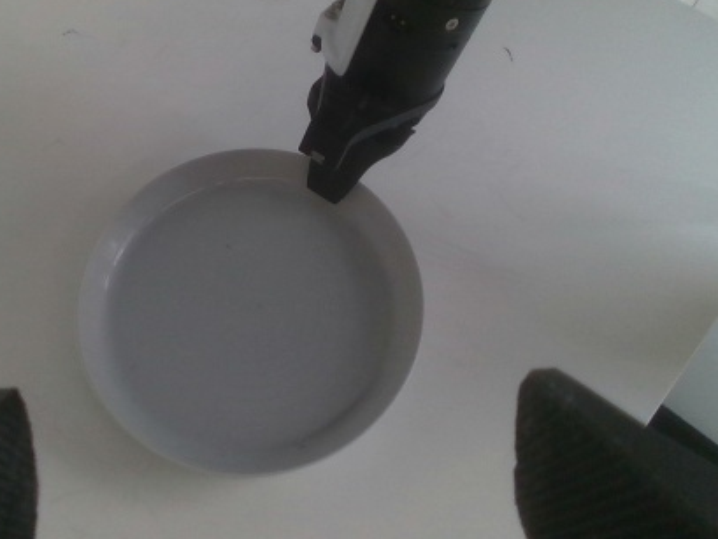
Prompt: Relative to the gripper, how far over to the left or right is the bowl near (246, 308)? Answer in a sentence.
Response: Seen from the wrist camera, the bowl is offset from the fingertips by 0.8 cm to the left.

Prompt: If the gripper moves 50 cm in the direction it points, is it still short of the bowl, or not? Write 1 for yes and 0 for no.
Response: 0

